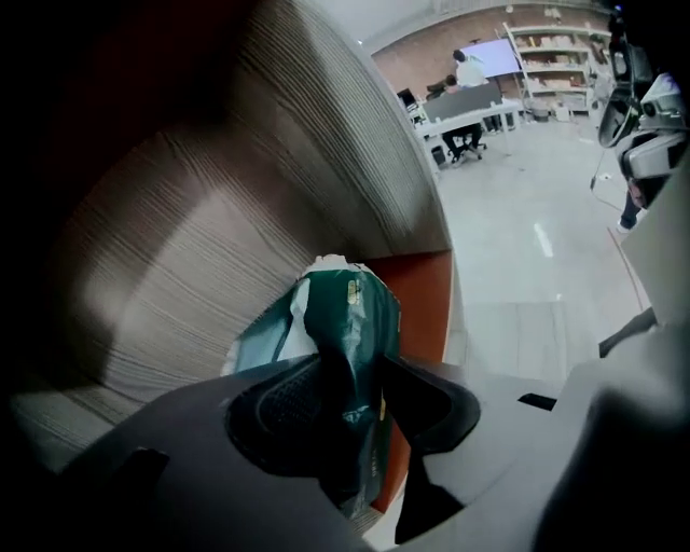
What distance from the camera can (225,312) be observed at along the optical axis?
0.110m

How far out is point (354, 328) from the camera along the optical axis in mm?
89

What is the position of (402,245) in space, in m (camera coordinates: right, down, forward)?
(0.060, -0.033, 0.178)

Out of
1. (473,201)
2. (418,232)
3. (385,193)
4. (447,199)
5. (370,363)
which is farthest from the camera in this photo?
(447,199)

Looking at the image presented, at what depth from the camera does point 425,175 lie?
0.358ft

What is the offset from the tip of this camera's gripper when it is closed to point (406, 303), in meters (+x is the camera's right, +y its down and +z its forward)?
(0.047, -0.026, 0.040)

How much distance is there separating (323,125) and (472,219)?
174.4cm

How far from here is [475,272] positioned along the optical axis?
1052 millimetres

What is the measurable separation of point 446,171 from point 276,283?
2.753 m

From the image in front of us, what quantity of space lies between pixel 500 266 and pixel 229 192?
4.810ft

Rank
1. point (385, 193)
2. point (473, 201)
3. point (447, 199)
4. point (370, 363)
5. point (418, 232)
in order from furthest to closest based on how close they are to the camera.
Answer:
point (447, 199), point (473, 201), point (418, 232), point (385, 193), point (370, 363)

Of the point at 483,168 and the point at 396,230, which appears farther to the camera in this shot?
the point at 483,168

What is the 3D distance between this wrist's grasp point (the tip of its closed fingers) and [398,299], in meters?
0.070

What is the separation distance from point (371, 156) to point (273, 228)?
10.6cm

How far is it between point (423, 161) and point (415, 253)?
10.1 cm

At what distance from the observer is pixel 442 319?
0.402 ft

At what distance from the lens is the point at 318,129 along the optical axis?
9.9 centimetres

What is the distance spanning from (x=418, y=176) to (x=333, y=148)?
0.233 ft

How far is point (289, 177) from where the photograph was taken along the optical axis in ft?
0.462

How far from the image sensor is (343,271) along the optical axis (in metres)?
0.103

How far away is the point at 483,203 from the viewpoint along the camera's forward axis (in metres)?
1.307

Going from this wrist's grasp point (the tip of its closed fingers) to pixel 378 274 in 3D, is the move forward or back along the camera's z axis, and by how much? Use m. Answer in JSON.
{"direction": "forward", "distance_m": 0.083}

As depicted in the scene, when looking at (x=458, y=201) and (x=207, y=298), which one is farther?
(x=458, y=201)

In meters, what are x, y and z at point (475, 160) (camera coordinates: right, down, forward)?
(1.813, -1.650, 1.700)

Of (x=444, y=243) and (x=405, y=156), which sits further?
(x=444, y=243)

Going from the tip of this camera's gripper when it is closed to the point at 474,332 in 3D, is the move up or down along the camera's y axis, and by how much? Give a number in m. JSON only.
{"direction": "down", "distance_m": 0.079}

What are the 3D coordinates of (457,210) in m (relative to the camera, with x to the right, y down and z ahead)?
(1.132, -0.672, 1.465)
